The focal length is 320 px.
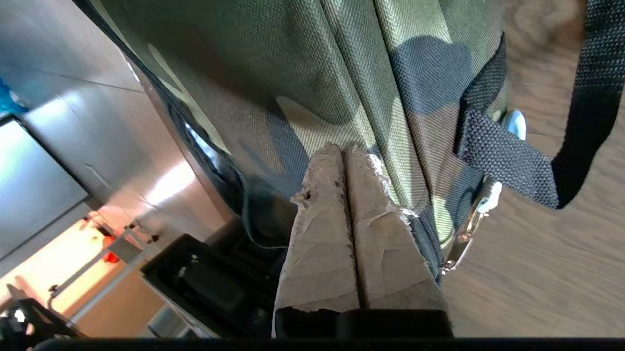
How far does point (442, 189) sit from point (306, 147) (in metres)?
0.077

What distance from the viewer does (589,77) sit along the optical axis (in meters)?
0.214

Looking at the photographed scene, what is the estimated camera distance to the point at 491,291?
0.436 metres

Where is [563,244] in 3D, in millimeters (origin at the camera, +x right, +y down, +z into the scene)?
(257, 71, 321)

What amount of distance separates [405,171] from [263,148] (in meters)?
0.092

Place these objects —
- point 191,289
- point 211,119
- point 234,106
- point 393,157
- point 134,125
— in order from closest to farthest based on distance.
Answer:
1. point 393,157
2. point 234,106
3. point 211,119
4. point 191,289
5. point 134,125

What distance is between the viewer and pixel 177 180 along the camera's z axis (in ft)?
3.004

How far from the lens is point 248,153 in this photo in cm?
22.4

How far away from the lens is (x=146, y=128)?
2.553 ft

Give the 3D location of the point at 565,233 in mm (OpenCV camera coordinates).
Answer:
(252, 58, 312)

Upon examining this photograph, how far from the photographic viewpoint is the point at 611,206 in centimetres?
26.9

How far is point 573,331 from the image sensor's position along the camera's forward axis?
1.286 ft

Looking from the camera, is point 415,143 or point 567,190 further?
point 567,190

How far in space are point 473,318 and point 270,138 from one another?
1.634 feet

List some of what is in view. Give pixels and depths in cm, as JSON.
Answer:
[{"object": "black strap", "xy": [587, 95], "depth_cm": 21.4}]

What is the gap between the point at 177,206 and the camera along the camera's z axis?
1.104 metres

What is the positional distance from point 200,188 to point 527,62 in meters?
0.770

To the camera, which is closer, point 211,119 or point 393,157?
point 393,157
